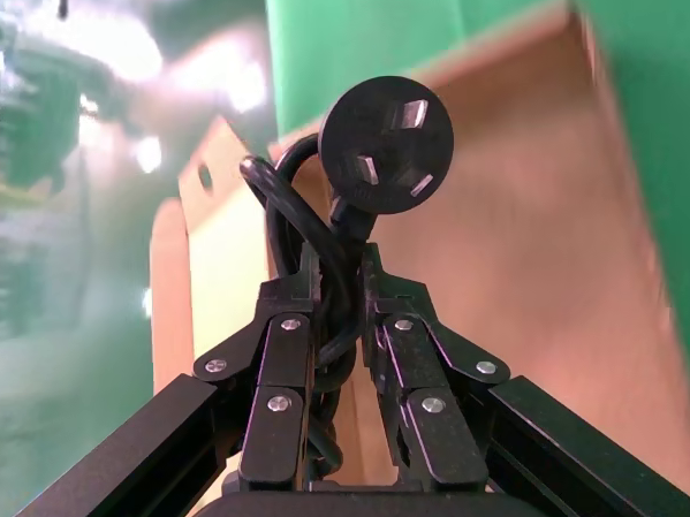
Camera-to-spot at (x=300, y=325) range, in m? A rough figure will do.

0.12

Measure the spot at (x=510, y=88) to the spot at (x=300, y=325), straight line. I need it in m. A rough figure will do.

0.20

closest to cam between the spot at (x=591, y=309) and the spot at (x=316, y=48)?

spot at (x=591, y=309)

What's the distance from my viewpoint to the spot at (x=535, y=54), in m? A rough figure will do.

0.25

